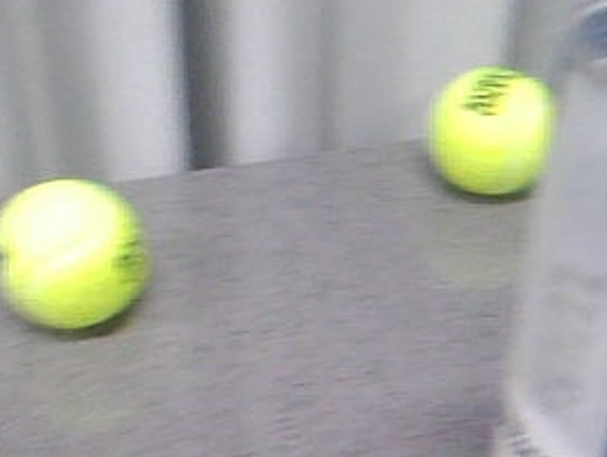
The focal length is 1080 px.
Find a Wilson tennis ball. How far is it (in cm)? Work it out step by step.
Pixel: (488, 123)
Opposite edges: (490, 67), (490, 194)
Size in pixels = 194 - 67 = 127 px
Physical size ≈ 6.5 cm
Distance = focal length × physical size / size in pixels = 1080 × 6.5 / 127 = 55.3 cm
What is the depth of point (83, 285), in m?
0.470
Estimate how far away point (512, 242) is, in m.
0.561
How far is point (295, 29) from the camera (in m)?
0.607
